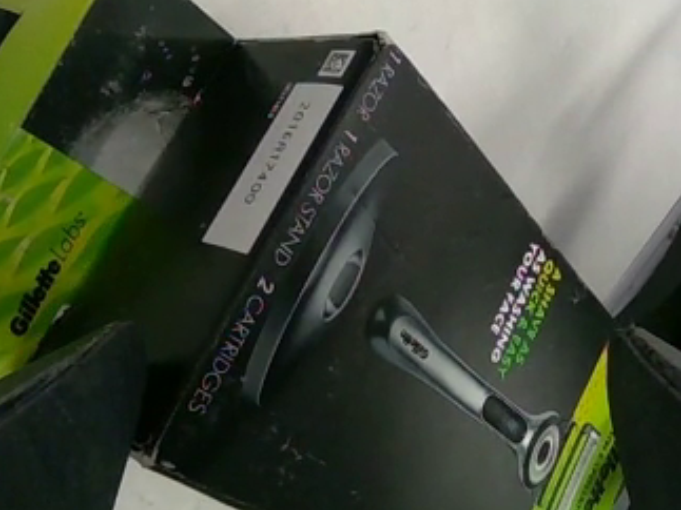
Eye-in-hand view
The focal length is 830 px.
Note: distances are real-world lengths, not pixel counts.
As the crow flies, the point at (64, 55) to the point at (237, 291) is 6.9 cm.
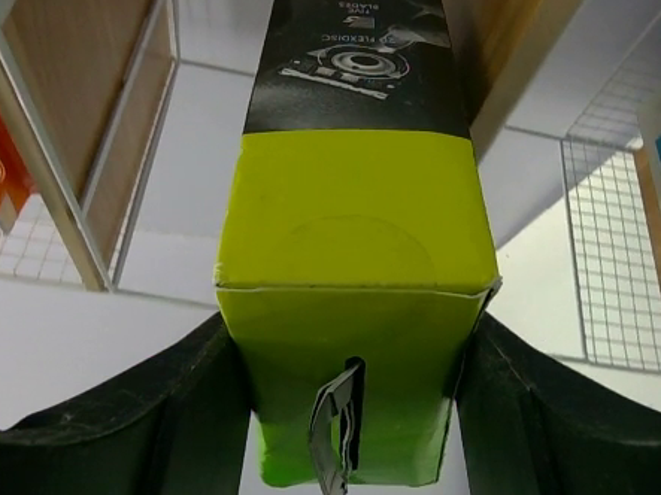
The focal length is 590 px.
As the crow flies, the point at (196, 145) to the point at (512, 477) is 56.7 cm.
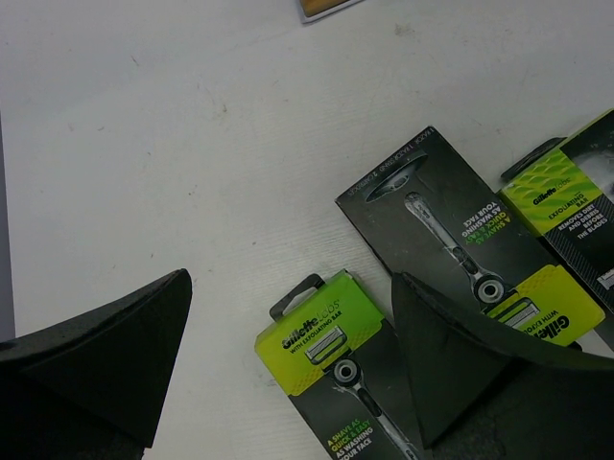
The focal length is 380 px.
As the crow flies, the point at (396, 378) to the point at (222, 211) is 22.5 cm.
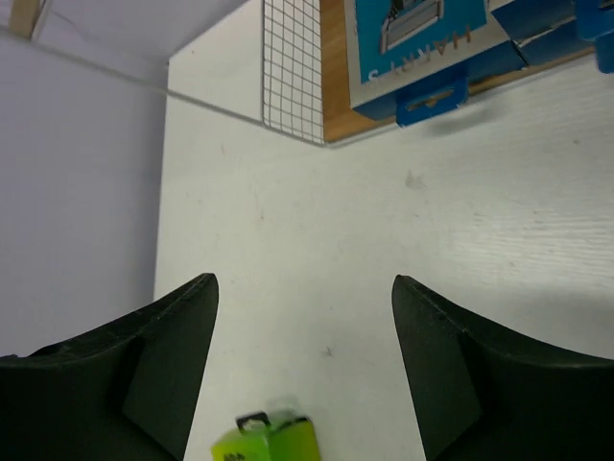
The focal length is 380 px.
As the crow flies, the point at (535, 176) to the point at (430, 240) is 8.2 cm.
